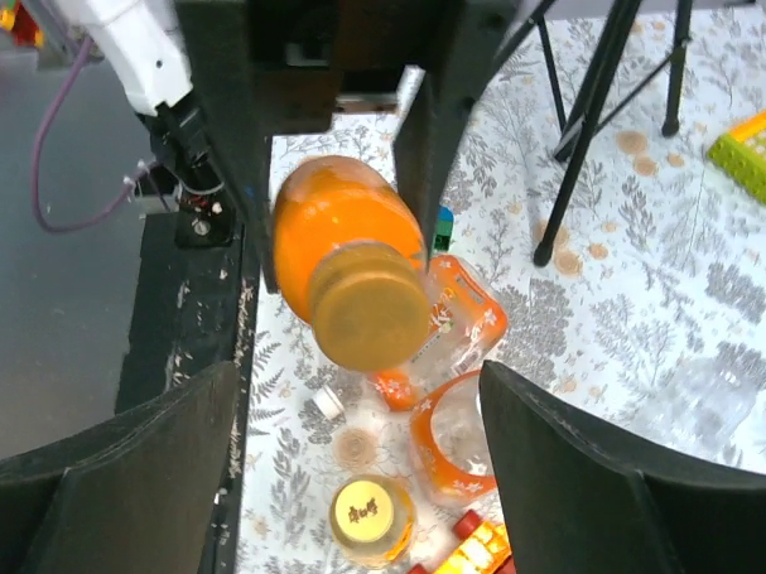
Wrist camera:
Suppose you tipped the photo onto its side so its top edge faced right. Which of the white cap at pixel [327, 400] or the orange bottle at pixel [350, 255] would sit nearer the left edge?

the white cap

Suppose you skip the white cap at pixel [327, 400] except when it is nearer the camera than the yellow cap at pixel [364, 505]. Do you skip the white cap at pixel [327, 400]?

yes

